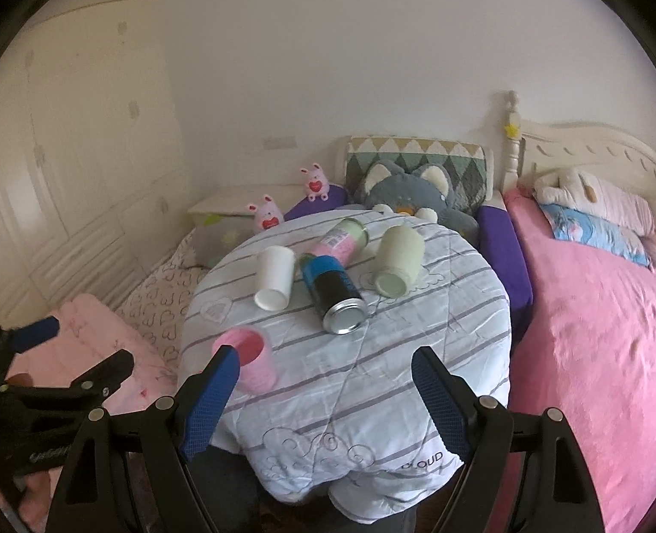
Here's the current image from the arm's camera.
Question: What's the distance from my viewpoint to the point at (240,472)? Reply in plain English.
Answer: About 36.7 cm from the camera.

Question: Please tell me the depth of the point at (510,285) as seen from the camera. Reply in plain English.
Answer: Somewhere near 58.6 cm.

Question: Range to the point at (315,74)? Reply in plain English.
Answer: That's 117.7 cm.

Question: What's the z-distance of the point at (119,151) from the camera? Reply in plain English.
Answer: I'd say 130.0 cm.

